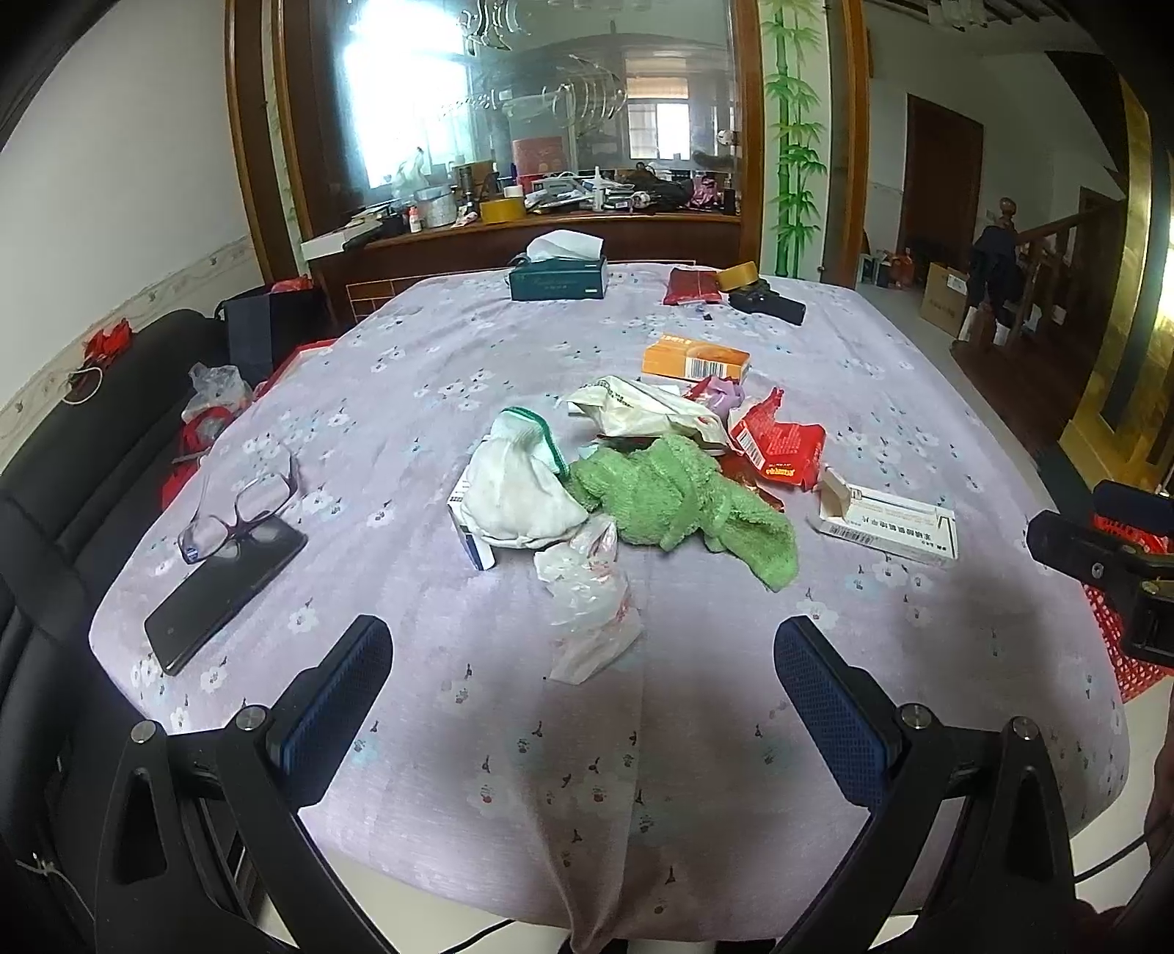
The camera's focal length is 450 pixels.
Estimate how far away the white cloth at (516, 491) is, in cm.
25.6
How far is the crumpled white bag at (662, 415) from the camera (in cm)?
30.0
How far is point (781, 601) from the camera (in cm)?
24.2
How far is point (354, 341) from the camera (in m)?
0.61
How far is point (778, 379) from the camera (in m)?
0.44
